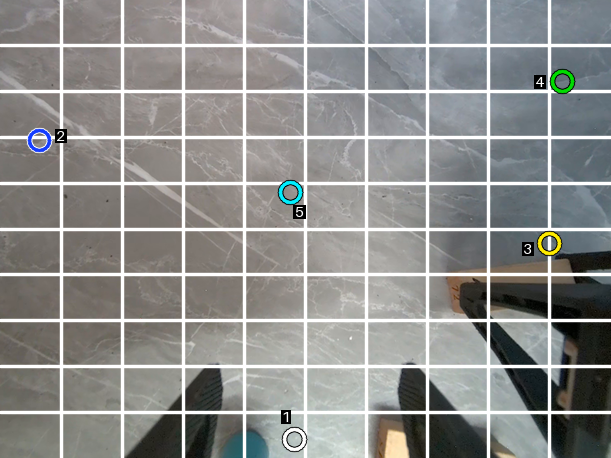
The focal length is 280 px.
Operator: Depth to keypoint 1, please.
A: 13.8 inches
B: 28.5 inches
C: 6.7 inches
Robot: C
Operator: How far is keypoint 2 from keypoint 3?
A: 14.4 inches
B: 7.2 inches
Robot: A
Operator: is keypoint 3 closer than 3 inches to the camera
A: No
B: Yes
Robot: A
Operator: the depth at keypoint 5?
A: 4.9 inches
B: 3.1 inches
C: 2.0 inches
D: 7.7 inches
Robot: D
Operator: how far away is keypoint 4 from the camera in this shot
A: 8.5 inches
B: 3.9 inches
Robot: A
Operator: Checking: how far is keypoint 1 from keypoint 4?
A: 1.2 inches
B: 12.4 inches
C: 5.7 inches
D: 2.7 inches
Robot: B
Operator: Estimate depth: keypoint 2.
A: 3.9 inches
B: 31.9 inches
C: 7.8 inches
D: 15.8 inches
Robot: C
